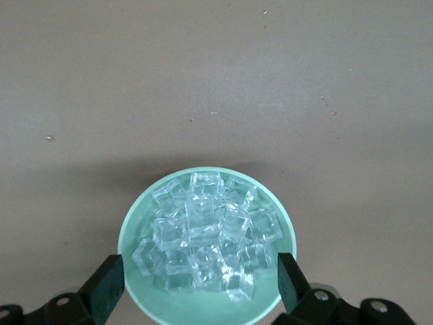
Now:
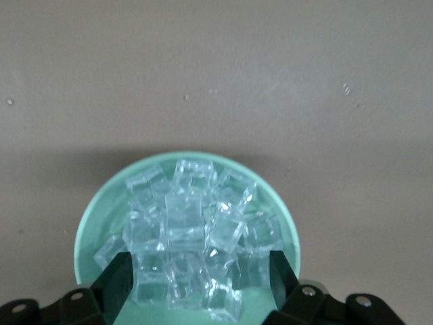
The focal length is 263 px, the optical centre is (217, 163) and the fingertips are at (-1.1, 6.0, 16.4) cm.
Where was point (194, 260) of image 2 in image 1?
[212, 252]
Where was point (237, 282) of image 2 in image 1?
[248, 267]
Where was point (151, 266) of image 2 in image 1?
[177, 260]
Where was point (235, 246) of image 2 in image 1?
[244, 238]
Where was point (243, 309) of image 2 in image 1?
[255, 289]
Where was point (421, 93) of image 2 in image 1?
[386, 98]
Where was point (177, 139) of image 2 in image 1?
[188, 155]
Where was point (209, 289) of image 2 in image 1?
[226, 274]
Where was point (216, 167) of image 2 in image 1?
[222, 176]
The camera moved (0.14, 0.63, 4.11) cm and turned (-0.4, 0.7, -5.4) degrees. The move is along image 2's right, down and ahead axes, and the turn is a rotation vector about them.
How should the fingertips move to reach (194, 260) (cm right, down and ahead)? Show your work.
Same point in image 1: (212, 252)
Lens distortion: small
With the camera's turn undone = (212, 252) rotated by (0.4, -0.7, 5.4) degrees = (201, 249)
Parallax in y = 249 − 260 = -11 px
Pixels from centre = 249 − 163 = 86 px
Depth = (focal length × move down − pixels from centre × move ahead) ÷ parallax = (263 × 0.63 − 86 × 4.11) ÷ (-11) = (165.69 − 353.46) ÷ (-11) = -187.77 ÷ (-11) = 17.1 cm
Right of the camera = (x − centre x) × depth ÷ focal length = (194 − 217) × 17.1 ÷ 263 = -1.5 cm
Down from the camera = (y − centre y) × depth ÷ focal length = (260 − 163) × 17.1 ÷ 263 = 6.3 cm
From the fingertips = (right, down, depth) − fingertips = (-1.5, 6.3, 17.1) − (-1.1, 6.0, 16.4) = (-0.4, 0.3, 0.7) cm
Between the fingers? maybe
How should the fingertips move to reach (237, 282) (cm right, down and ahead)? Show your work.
Same point in image 1: (248, 267)
Lens distortion: small
With the camera's turn undone = (248, 267) rotated by (0.4, -0.7, 5.4) degrees = (235, 267)
Parallax in y = 267 − 282 = -15 px
Pixels from centre = 267 − 163 = 104 px
Depth = (focal length × move down − pixels from centre × move ahead) ÷ parallax = (263 × 0.63 − 104 × 4.11) ÷ (-15) = (165.69 − 427.44) ÷ (-15) = -261.75 ÷ (-15) = 17.4 cm
Right of the camera = (x − centre x) × depth ÷ focal length = (237 − 217) × 17.4 ÷ 263 = 1.3 cm
Down from the camera = (y − centre y) × depth ÷ focal length = (282 − 163) × 17.4 ÷ 263 = 7.9 cm
From the fingertips = (right, down, depth) − fingertips = (1.3, 7.9, 17.4) − (-1.1, 6.0, 16.4) = (2.4, 1.9, 1.0) cm
Between the fingers? no
